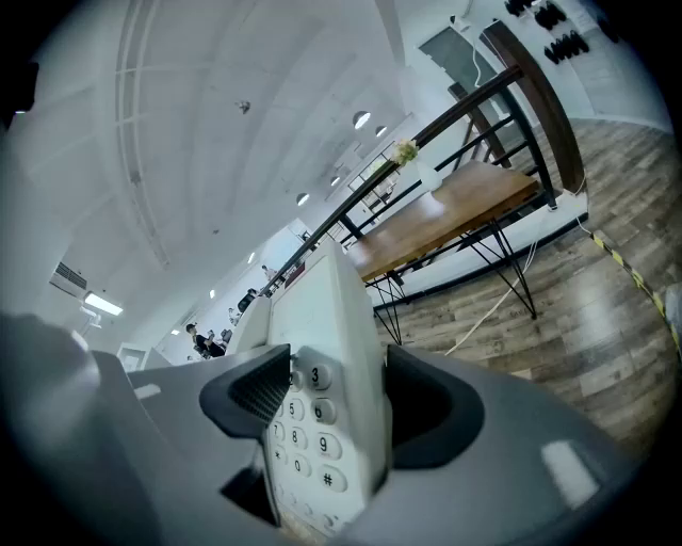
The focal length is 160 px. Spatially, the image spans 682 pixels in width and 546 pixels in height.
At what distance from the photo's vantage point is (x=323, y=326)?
0.303 feet

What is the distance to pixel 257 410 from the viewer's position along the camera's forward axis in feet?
0.178

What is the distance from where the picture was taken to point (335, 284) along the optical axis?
99mm

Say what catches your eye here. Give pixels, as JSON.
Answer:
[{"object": "keypad", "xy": [309, 427]}]

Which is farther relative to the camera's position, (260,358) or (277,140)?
(277,140)

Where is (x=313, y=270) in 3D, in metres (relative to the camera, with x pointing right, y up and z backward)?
(-0.019, 0.000, -0.117)

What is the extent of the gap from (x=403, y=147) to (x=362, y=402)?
1117mm

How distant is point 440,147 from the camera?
6.458 feet

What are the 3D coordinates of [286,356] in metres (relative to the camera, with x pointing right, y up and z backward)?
(-0.030, -0.049, -0.083)

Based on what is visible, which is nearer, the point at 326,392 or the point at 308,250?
the point at 326,392

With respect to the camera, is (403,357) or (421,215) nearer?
(403,357)

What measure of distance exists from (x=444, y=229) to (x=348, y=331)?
2.047ft

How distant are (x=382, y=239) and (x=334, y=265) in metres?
0.988

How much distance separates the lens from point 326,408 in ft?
0.213

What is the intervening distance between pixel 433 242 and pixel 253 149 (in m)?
5.172

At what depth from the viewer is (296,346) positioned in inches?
3.99

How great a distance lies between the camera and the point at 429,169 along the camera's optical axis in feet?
2.798

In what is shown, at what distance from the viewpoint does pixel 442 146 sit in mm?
1948
